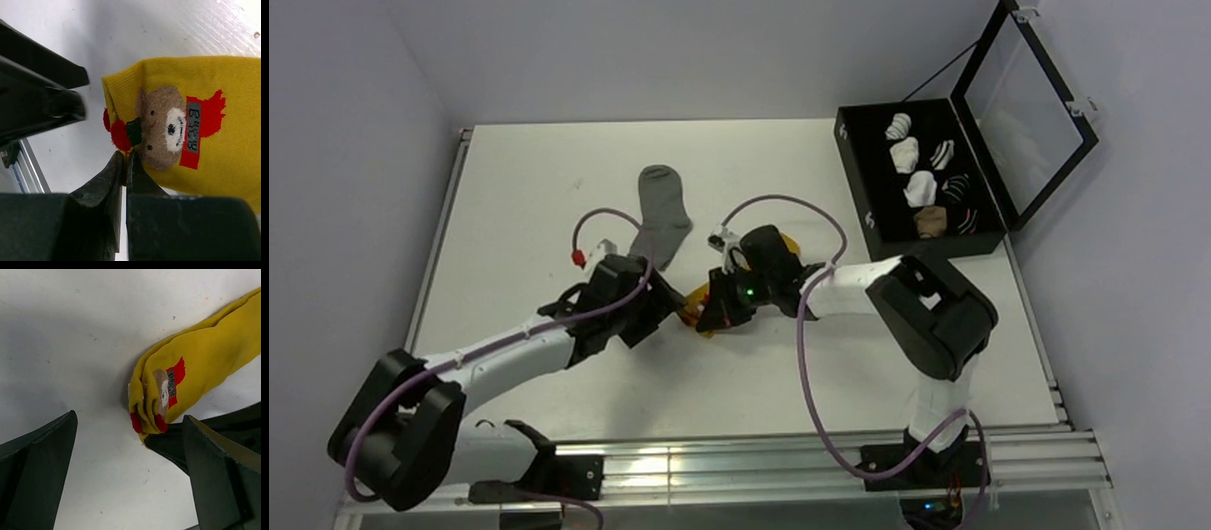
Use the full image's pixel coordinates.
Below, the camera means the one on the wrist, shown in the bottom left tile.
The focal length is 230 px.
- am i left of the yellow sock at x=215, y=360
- Yes.
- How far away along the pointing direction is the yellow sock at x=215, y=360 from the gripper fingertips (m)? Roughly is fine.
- Approx. 0.10 m.
